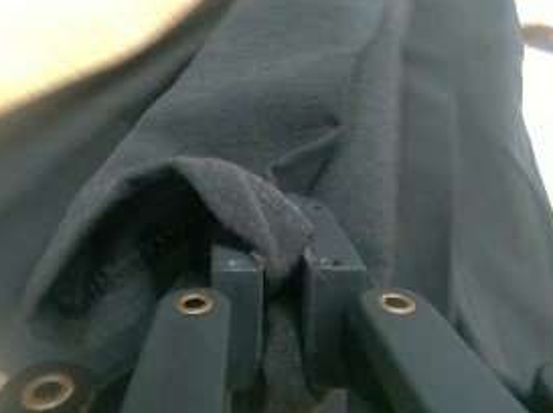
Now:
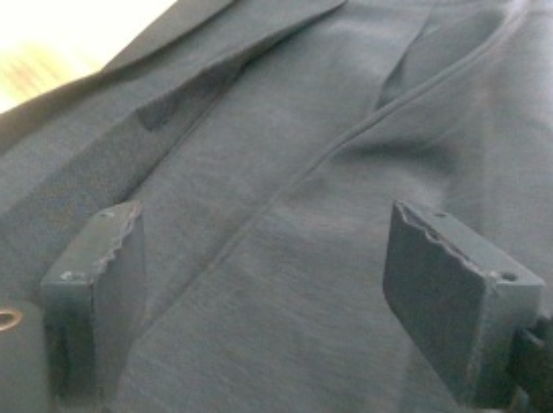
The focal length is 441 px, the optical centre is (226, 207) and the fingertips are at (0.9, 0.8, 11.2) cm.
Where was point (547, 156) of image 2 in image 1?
[507, 175]
